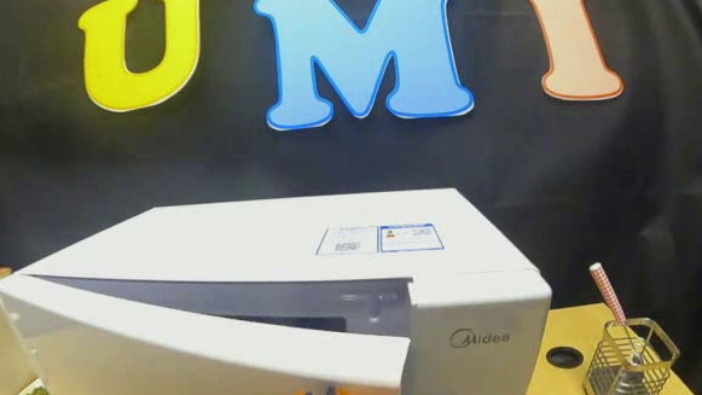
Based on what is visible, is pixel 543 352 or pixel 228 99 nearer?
pixel 543 352

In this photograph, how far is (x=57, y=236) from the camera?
723 millimetres

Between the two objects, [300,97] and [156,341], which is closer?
[156,341]

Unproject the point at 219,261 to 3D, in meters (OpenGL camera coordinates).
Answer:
(-0.087, -0.047, -0.247)

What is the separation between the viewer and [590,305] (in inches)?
22.74

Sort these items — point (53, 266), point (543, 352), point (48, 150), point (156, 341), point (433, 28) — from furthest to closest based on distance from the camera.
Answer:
point (48, 150) > point (433, 28) > point (543, 352) > point (53, 266) > point (156, 341)

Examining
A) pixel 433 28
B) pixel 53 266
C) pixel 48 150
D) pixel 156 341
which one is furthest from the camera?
pixel 48 150

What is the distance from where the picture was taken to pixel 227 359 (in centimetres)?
14.3

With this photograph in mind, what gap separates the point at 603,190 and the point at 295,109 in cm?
55.8

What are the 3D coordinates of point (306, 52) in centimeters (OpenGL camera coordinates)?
(-7.1, 28.5, -63.2)

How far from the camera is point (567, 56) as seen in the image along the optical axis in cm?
57.8

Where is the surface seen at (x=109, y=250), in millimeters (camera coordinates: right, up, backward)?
(-207, -48, -293)

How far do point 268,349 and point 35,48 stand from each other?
1025mm

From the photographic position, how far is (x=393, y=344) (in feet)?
0.485

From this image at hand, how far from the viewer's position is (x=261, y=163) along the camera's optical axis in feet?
2.194

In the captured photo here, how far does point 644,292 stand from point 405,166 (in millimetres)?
549

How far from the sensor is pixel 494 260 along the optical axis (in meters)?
0.218

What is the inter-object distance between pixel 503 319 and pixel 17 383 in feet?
2.138

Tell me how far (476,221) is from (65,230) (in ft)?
2.776

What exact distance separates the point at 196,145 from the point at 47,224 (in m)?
0.453

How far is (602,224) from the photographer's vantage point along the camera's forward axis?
1.992ft

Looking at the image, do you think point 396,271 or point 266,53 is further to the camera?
point 266,53

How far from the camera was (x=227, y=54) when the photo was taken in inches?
25.44
